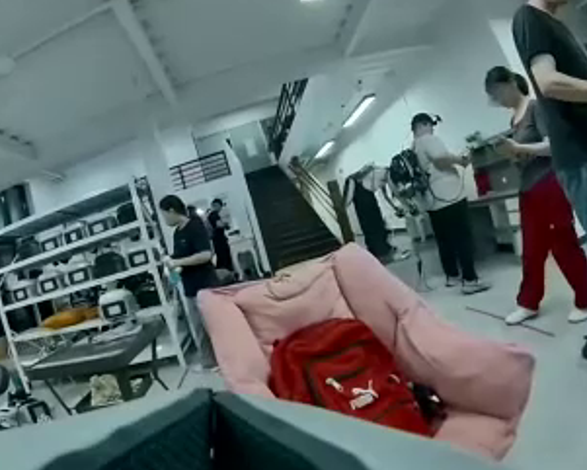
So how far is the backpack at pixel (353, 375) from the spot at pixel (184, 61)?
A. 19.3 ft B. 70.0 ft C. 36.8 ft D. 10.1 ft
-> D
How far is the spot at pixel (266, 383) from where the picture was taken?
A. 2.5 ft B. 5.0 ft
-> A
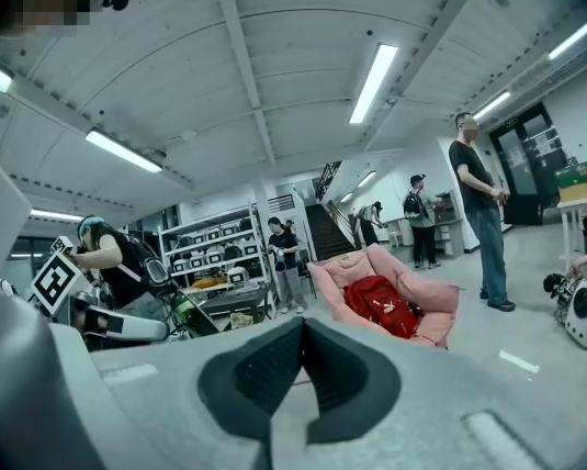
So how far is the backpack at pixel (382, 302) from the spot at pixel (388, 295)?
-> 0.3 ft
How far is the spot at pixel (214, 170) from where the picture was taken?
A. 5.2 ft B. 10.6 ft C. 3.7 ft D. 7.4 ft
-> B
